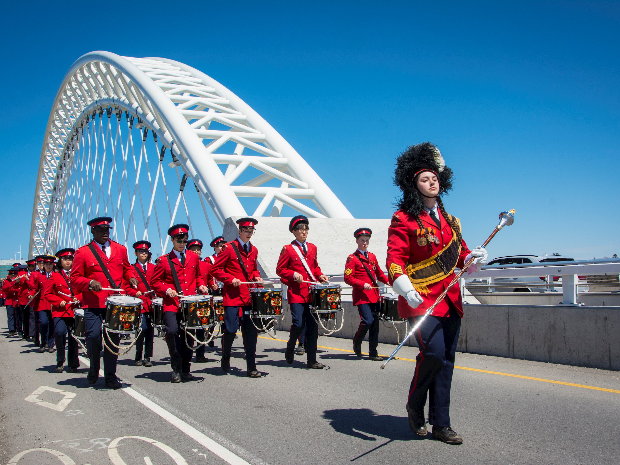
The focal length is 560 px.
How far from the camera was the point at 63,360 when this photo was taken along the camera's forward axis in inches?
326

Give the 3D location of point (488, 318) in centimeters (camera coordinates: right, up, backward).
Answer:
(265, -127, -829)

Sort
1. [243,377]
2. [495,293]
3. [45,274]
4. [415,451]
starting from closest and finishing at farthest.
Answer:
[415,451], [243,377], [495,293], [45,274]

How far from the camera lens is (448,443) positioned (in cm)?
388

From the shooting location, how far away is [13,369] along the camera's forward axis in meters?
8.88

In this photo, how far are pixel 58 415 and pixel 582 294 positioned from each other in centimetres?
667

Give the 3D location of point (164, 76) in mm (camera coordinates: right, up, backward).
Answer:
(-7040, 7529, -27048)

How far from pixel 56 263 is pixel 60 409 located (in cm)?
489

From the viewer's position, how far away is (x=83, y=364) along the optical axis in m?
9.06

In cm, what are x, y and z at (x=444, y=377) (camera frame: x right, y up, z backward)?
(95, -102, -393)

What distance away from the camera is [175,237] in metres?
7.12

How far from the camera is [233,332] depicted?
741 centimetres

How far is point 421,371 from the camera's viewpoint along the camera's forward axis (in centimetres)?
394

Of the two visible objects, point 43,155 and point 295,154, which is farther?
point 43,155

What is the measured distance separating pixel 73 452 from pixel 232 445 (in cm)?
114

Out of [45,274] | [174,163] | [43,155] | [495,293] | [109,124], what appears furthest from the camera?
[43,155]

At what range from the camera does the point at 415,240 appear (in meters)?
4.02

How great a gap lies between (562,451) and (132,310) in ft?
15.1

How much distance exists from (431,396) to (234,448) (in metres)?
1.44

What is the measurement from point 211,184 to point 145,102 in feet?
29.7

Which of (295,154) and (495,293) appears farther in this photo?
(295,154)

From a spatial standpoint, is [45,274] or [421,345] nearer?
[421,345]

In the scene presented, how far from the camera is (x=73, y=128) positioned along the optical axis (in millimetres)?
40930
